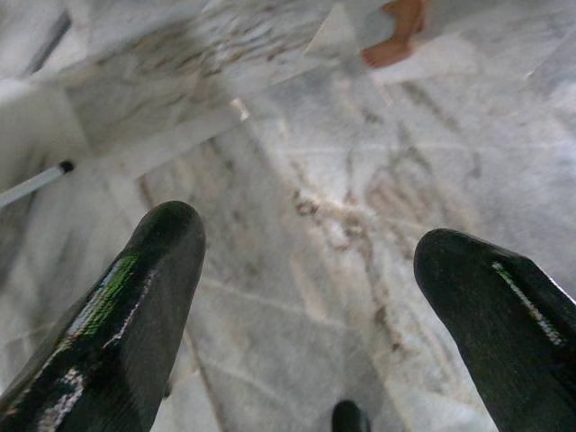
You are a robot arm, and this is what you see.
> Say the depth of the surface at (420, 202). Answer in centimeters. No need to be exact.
78 centimeters
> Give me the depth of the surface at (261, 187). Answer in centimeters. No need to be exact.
81 centimeters
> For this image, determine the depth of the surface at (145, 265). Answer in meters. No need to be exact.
0.07 meters
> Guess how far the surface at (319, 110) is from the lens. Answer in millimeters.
862 millimeters
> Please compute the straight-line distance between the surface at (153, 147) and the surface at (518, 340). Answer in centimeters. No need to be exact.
89 centimeters
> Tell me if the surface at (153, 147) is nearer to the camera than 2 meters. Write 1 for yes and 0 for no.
1
